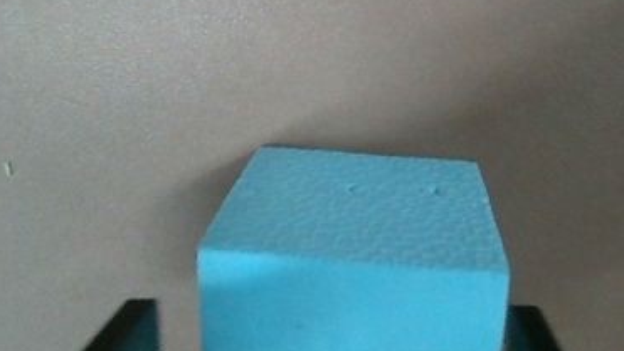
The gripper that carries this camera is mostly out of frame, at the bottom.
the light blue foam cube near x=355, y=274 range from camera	123 mm.
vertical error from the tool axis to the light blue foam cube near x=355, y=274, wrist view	32 mm up.
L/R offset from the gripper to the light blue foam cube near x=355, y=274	7 mm to the right.
